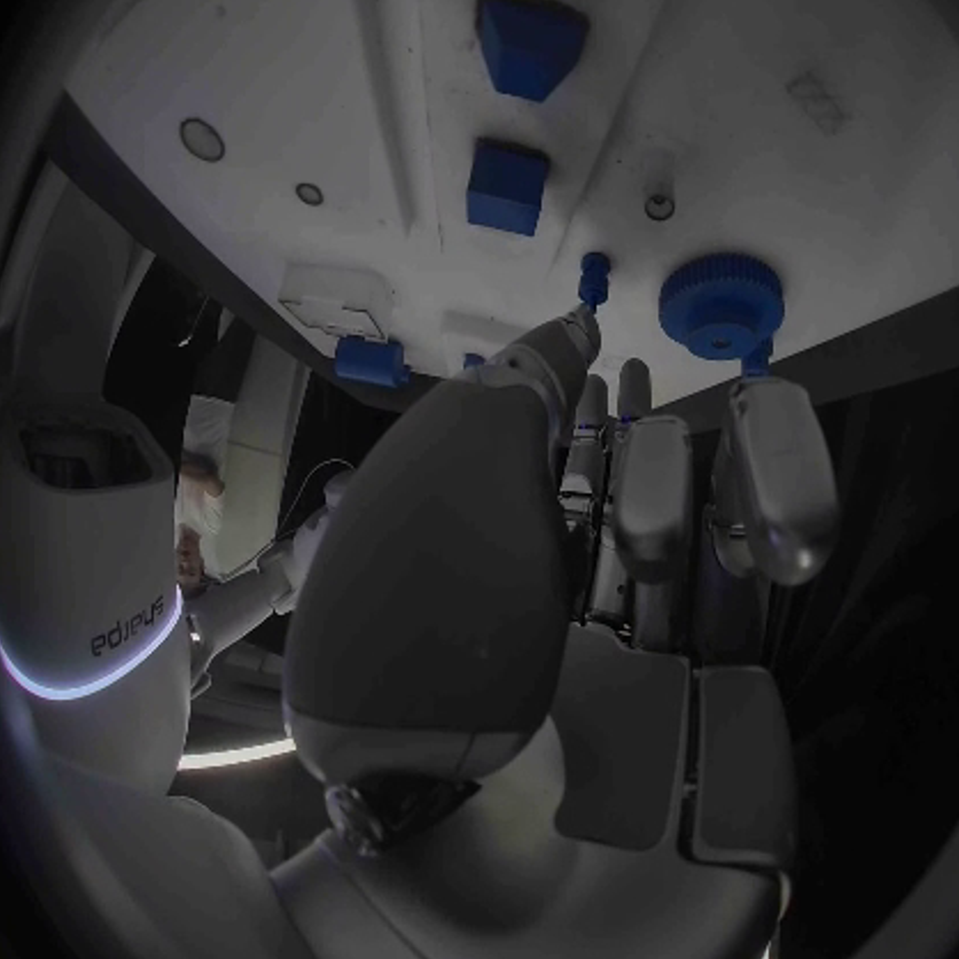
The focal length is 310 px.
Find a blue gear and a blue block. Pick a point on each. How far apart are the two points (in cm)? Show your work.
Blue gear: pixel (716, 306), depth ~ 11.3 cm
Blue block: pixel (508, 184), depth ~ 7.6 cm
Gap across the image ~ 8.7 cm
Depth gap = 11.3 - 7.6 = 3.7 cm
Distance = sqrt(gap across the image**2 + depth gap**2) = sqrt(8.7**2 + 3.7**2) = 9.5 cm
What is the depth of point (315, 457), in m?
1.44
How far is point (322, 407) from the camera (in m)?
1.46
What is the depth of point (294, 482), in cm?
144.4
